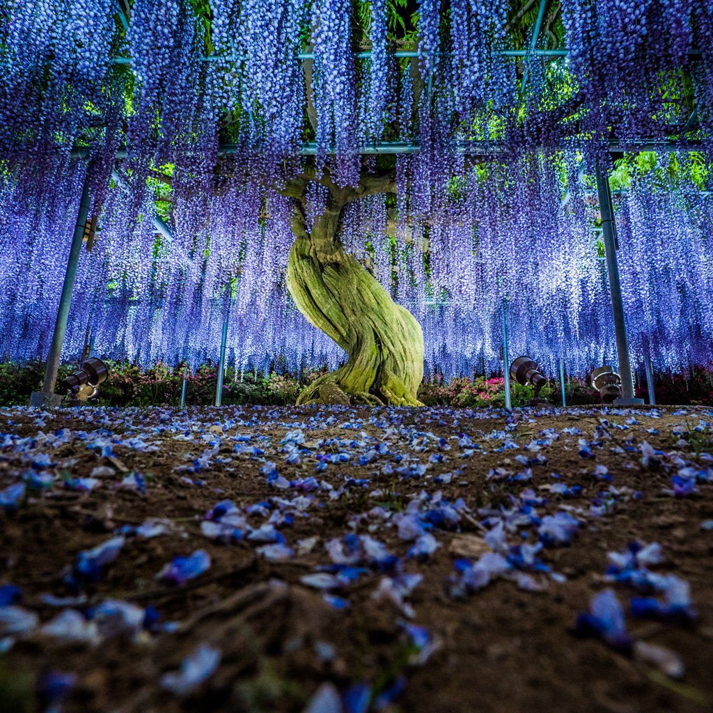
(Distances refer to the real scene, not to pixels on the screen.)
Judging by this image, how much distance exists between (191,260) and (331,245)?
3312 millimetres

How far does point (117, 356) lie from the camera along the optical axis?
36.1ft

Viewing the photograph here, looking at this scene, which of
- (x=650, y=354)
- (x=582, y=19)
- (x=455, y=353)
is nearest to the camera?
(x=582, y=19)

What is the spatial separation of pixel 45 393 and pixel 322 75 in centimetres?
552

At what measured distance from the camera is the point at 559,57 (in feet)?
16.6

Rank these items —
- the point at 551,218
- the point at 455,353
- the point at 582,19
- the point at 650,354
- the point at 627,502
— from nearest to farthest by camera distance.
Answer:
the point at 627,502 < the point at 582,19 < the point at 551,218 < the point at 650,354 < the point at 455,353

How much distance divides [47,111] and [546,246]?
7.83m

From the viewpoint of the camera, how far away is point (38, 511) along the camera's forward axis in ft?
3.61

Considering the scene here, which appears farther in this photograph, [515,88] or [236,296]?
[236,296]

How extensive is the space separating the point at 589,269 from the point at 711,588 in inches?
351

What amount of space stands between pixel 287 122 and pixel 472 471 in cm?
525

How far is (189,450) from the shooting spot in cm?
240

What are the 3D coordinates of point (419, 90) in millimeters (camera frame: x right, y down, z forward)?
(843, -3561, 5281)

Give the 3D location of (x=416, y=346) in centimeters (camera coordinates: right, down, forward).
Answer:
(118, -20, 775)

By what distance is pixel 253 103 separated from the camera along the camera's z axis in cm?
546

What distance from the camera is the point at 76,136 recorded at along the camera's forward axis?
561 cm

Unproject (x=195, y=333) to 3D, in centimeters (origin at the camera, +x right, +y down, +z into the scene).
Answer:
(-425, -60, 1042)

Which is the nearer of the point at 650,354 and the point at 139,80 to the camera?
the point at 139,80

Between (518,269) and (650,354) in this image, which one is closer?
(518,269)

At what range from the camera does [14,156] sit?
5.56 metres

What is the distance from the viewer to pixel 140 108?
512 centimetres

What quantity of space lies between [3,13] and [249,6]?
3.15 metres

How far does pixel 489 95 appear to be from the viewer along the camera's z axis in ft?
16.7
